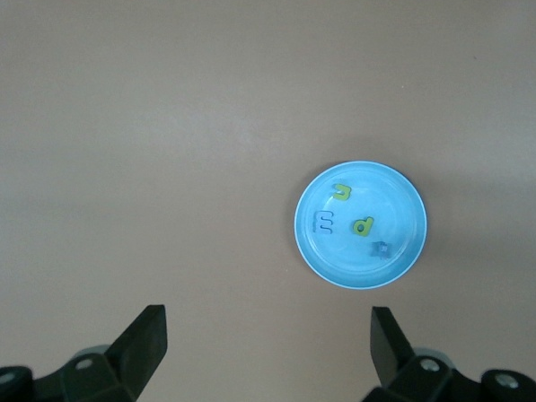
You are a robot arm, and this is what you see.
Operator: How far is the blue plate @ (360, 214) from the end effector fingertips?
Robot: 408 millimetres
